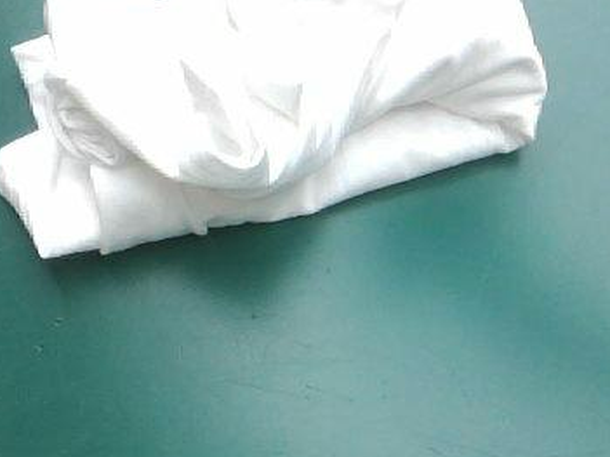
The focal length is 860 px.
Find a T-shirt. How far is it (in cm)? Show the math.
Position in the image: (268, 106)
Edges: (37, 124), (530, 31)
Size in pixels = sqrt((530 - 37)**2 + (124 - 31)**2) = 502 px
Physical size ~ 23.7 cm
Distance = focal length * physical size / size in pixels = 860 * 23.7 / 502 = 40.6 cm
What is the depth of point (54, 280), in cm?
39.9
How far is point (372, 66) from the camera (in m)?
0.413
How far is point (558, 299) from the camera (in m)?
0.400
